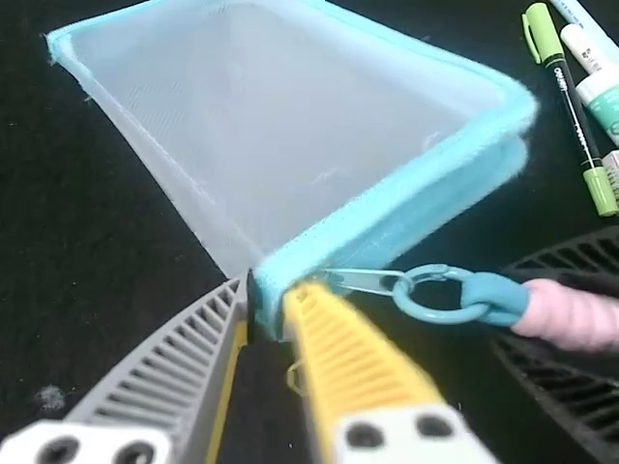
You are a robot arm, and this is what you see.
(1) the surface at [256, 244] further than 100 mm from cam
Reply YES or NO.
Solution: YES.
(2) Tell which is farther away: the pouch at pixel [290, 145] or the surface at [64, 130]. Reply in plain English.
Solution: Out of the pouch at pixel [290, 145] and the surface at [64, 130], the one further from the camera is the surface at [64, 130].
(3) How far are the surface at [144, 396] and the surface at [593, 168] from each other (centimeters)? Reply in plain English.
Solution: The direct distance between the surface at [144, 396] and the surface at [593, 168] works out to 24.5 cm.
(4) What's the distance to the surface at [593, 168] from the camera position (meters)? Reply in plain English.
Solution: From the lens, the surface at [593, 168] is about 0.233 m away.
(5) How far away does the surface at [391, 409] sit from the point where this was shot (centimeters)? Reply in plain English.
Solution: In this image, the depth of the surface at [391, 409] is roughly 7.9 cm.
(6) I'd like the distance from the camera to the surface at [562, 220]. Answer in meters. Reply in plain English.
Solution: From where the picture was taken, the surface at [562, 220] is about 0.229 m away.
